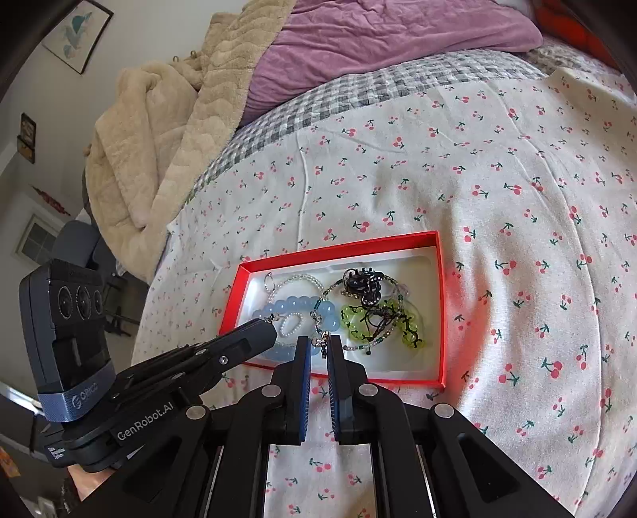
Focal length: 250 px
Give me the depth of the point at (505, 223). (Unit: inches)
Close to 6.1 inches.
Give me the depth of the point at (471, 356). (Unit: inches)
Close to 5.4 inches.
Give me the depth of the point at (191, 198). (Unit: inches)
Close to 18.4 inches.
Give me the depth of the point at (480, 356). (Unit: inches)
Close to 5.2 inches.
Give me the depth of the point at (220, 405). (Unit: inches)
Close to 9.2 inches.
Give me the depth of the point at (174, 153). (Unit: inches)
Close to 24.5 inches.
